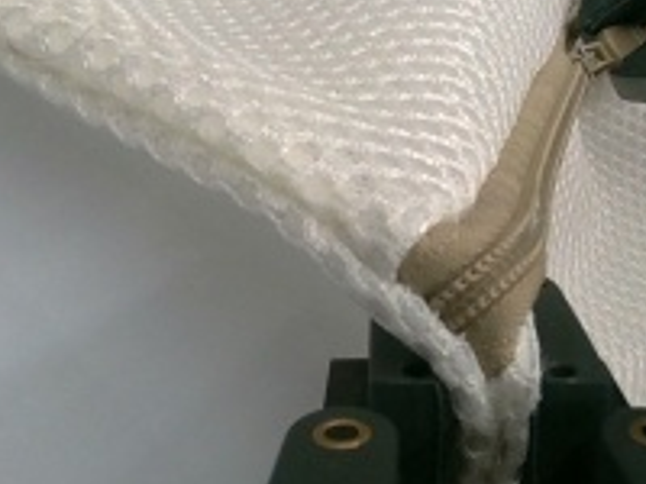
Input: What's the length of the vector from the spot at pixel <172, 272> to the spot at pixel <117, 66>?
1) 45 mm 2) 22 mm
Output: 1
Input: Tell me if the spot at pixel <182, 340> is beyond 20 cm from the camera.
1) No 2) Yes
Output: 1
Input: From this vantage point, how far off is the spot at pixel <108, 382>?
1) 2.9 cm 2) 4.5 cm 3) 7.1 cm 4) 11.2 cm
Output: 4
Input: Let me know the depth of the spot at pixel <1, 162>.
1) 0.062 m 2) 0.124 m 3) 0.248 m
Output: 2
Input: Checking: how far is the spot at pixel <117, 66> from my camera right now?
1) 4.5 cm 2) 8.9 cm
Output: 2
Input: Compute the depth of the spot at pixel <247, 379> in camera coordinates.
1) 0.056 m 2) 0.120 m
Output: 2
